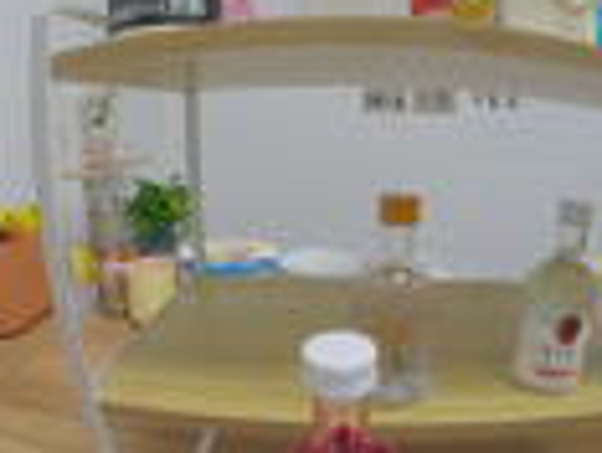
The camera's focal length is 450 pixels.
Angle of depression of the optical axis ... 13 deg
